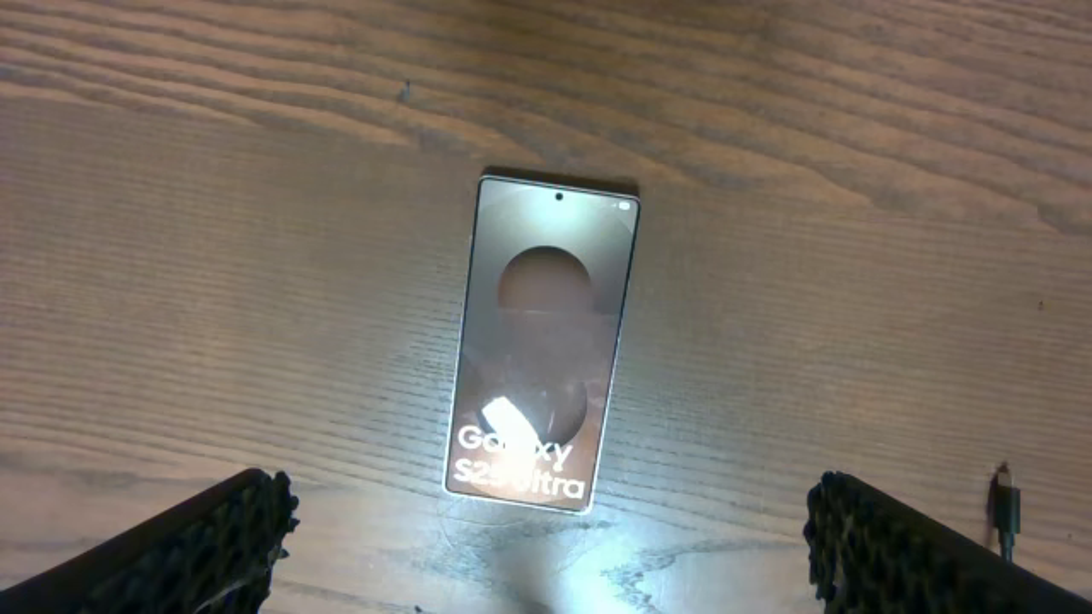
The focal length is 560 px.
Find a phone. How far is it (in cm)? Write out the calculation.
Location: (555, 222)
Edges: (517, 502), (561, 177)
Size in pixels = √((561 − 517)² + (502 − 177)²) = 328 px
Physical size ≈ 16.5 cm
Depth = focal length × physical size / size in pixels = 560 × 16.5 / 328 = 28.2 cm
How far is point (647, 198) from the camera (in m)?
0.265
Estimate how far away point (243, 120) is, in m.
0.261
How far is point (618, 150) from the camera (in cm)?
26.1
